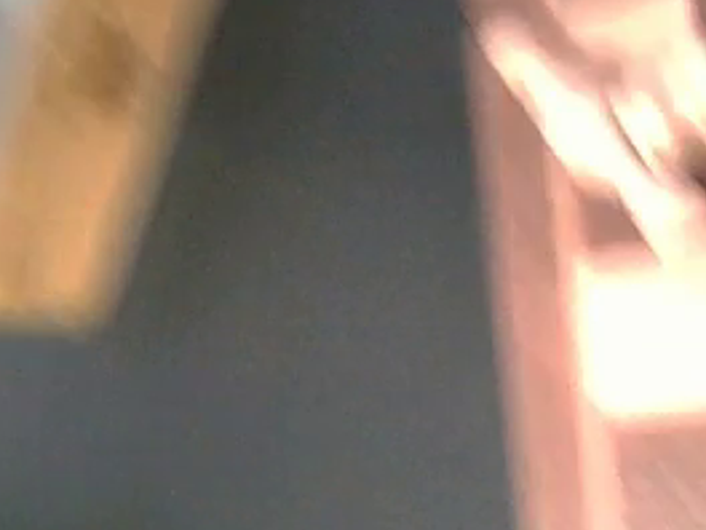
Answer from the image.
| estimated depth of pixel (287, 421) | 30 centimeters |
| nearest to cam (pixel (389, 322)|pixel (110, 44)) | pixel (389, 322) |
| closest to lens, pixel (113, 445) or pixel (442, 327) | pixel (442, 327) |
